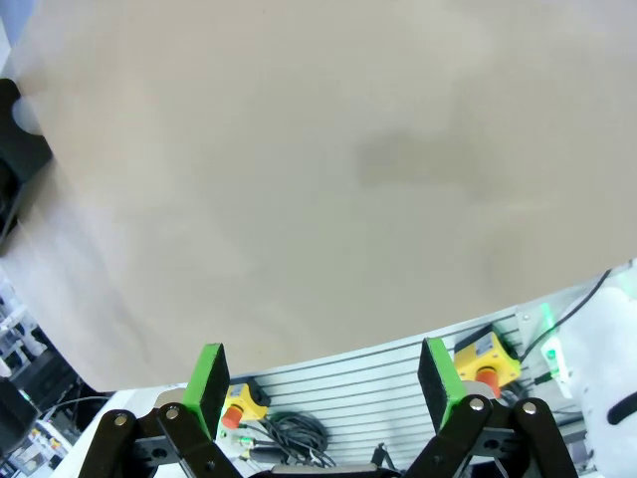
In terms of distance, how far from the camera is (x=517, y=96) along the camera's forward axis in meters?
0.23

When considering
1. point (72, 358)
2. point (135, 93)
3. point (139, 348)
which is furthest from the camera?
point (72, 358)

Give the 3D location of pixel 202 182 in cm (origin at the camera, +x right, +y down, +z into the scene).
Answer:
(-11.5, -6.3, 34.3)

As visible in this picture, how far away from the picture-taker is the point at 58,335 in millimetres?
640

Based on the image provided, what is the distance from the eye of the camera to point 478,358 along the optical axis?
45.2 centimetres

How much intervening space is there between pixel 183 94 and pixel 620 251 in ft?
1.43

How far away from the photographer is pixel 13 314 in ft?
9.40

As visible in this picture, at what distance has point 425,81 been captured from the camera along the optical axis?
0.802ft

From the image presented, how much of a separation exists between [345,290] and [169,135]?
234mm

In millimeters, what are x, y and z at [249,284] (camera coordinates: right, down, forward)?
(-75, 41, 388)

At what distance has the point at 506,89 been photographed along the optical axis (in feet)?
0.75

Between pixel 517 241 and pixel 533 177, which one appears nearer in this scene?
pixel 533 177

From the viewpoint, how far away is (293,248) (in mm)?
350

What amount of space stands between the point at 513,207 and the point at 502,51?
0.13m

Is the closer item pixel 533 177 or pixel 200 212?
pixel 533 177

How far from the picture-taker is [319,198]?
1.039 feet

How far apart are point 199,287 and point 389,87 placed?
0.30m

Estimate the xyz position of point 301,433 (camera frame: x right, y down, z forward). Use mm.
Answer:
(-38, 407, 716)

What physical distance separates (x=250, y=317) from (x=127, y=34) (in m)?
0.34

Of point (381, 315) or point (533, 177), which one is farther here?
point (381, 315)

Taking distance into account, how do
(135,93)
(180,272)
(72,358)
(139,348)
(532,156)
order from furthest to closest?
1. (72,358)
2. (139,348)
3. (180,272)
4. (135,93)
5. (532,156)

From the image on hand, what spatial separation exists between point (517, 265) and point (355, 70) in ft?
0.71

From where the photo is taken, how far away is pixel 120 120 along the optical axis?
0.33 metres
